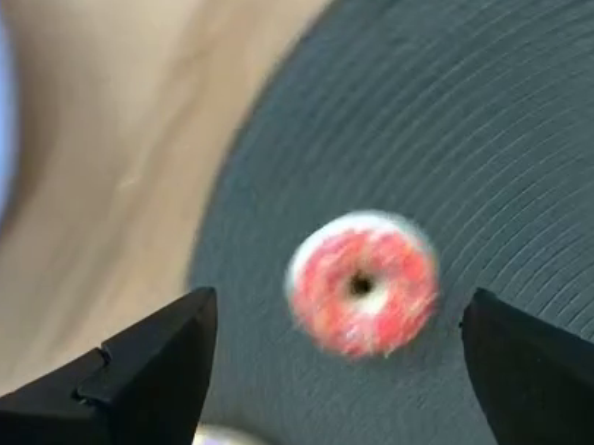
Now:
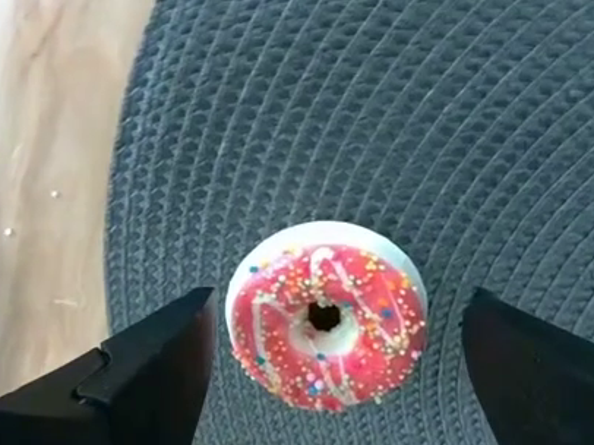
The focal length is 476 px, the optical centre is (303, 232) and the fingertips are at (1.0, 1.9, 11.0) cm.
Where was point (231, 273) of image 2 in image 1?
[302, 241]
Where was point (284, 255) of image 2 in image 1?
[345, 232]
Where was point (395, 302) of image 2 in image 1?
[418, 278]
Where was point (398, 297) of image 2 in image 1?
[420, 276]
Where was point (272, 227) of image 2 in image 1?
[336, 213]
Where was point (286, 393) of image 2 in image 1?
[325, 335]
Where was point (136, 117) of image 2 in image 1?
[252, 126]
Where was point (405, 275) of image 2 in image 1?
[428, 260]
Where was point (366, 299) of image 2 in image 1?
[397, 274]
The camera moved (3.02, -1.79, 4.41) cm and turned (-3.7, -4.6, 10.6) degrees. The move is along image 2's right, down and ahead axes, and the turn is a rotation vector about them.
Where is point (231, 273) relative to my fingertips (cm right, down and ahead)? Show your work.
In image 1: (302, 241)
Lens distortion: small
With the camera's turn undone = (302, 241) rotated by (3.7, 4.6, -10.6) degrees = (339, 207)
Shift in x = 339 - 231 = 108 px
Pixels from centre = 339 - 303 = 36 px
Depth = (focal length × move right - pixels from centre × move ahead) / shift = (476 × 3.02 - 36 × 4.41) / 108 = (1437.52 - 158.76) / 108 = 1278.76 / 108 = 11.8 cm
Right of the camera = (x - centre x) × depth / focal length = (231 - 303) × 11.8 / 476 = -1.8 cm
Down from the camera = (y - centre y) × depth / focal length = (273 - 232) × 11.8 / 476 = 1.0 cm
Offset = (right, down, depth) - fingertips = (-1.8, 1.0, 11.8) - (1.0, 1.9, 11.0) = (-2.8, -0.9, 0.8) cm
Would closing now pinch that exact spot? maybe
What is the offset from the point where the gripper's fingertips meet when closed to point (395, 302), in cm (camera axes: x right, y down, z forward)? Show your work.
In image 1: (418, 278)
Lens distortion: small
With the camera's turn undone = (418, 278) rotated by (3.7, 4.6, -10.6) degrees = (463, 222)
Shift in y = 222 - 302 = -80 px
Pixels from centre = 222 - 232 = -10 px
Depth = (focal length × move down - pixels from centre × move ahead) / shift = (476 × (-1.79) - (-10) × 4.41) / (-80) = (-852.04 - (-44.1)) / (-80) = -807.94 / (-80) = 10.1 cm
Right of the camera = (x - centre x) × depth / focal length = (395 - 303) × 10.1 / 476 = 2.0 cm
Down from the camera = (y - centre y) × depth / focal length = (302 - 232) × 10.1 / 476 = 1.5 cm
Offset = (right, down, depth) - fingertips = (2.0, 1.5, 10.1) - (1.0, 1.9, 11.0) = (1.0, -0.4, -0.9) cm
Would closing now pinch that exact spot? yes
